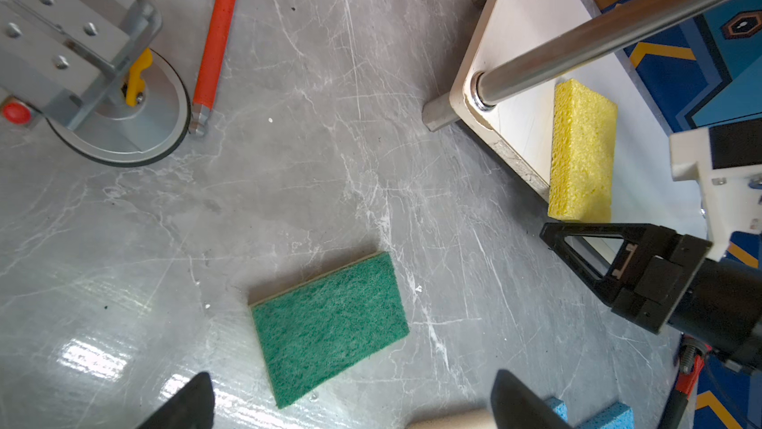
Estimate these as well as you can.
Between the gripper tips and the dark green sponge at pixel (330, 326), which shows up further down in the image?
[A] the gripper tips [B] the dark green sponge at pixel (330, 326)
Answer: A
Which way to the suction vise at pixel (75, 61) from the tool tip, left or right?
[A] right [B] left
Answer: B
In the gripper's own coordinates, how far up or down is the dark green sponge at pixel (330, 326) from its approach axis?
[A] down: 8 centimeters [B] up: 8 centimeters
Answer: A
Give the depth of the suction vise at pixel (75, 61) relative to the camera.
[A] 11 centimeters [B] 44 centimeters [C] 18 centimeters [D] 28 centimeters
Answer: A
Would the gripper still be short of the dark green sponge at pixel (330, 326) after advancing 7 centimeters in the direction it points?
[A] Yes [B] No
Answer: A
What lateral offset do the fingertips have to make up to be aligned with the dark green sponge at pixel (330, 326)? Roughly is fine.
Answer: Left: 2 centimeters.
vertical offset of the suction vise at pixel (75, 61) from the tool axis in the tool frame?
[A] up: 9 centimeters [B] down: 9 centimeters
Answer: A
